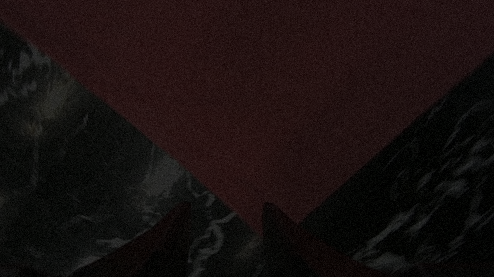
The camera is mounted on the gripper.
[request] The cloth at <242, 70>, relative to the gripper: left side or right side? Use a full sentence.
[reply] Relative to the gripper, the cloth at <242, 70> is on the right.
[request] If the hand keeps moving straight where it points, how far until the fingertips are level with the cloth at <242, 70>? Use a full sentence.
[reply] The gripper's remaining advance to be level with the cloth at <242, 70> is 11.0 cm.
